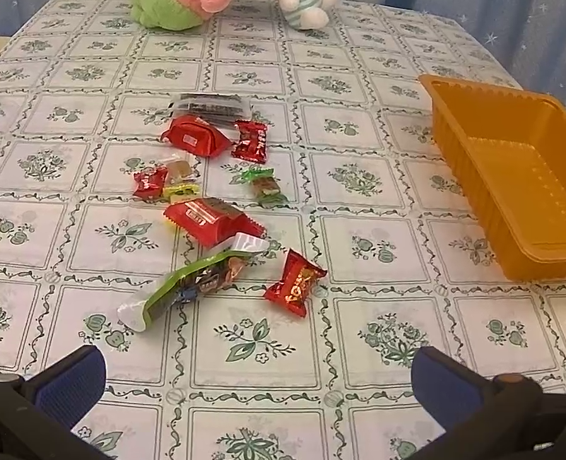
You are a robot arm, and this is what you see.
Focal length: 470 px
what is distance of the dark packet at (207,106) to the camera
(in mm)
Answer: 468 millimetres
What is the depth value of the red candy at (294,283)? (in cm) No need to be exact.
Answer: 33 centimetres
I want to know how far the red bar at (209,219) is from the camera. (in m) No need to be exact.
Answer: 0.34 metres
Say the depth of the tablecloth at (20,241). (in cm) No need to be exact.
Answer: 34 centimetres
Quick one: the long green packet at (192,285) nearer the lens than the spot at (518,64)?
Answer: yes
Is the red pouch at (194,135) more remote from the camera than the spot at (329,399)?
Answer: yes
